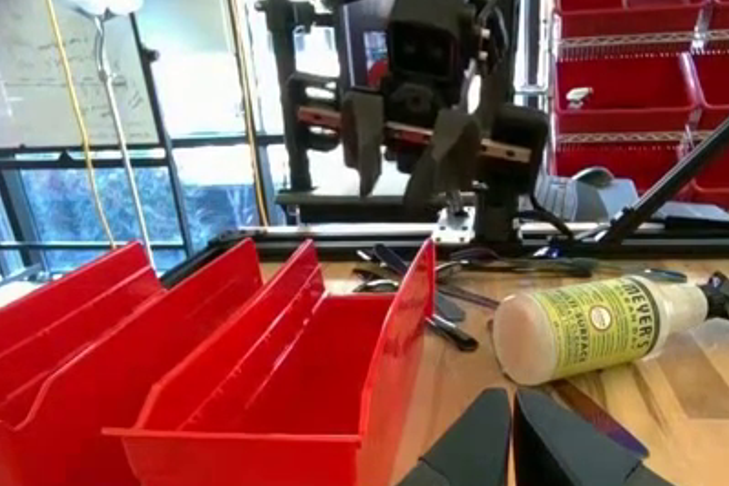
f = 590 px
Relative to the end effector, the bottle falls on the right.
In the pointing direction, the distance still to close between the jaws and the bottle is 0.315m.
